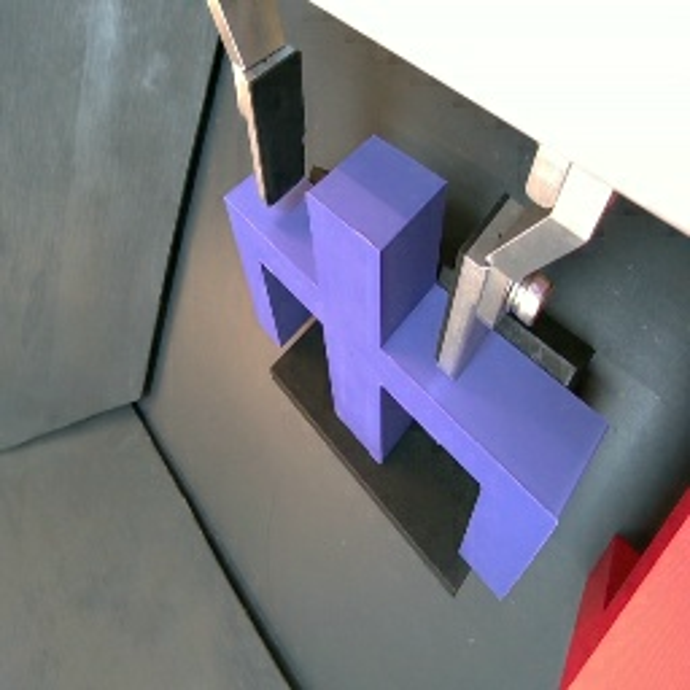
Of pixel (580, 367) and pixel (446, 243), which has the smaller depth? Pixel (580, 367).
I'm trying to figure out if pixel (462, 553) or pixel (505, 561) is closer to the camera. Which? Pixel (505, 561).
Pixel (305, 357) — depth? ~0.225 meters.
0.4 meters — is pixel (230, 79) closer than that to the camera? Yes.
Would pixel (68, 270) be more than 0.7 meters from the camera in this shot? No.
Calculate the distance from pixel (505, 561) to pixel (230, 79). ~0.271 meters.
